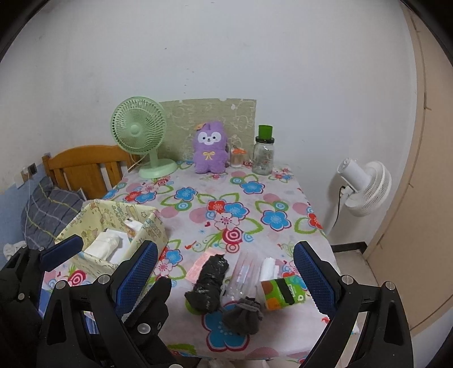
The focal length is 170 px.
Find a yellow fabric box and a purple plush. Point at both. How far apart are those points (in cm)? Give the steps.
Yellow fabric box: at (147, 229), depth ≈ 28.2 cm
Purple plush: at (209, 149), depth ≈ 64.4 cm
Gap across the image ≈ 24.6 cm
Depth gap = 64.4 − 28.2 = 36.2 cm
Total distance = √(gap across the image² + depth gap²) = √(24.6² + 36.2²) = 43.8 cm
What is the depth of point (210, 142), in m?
0.65
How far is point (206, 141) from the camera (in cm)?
64.9
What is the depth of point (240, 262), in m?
0.30
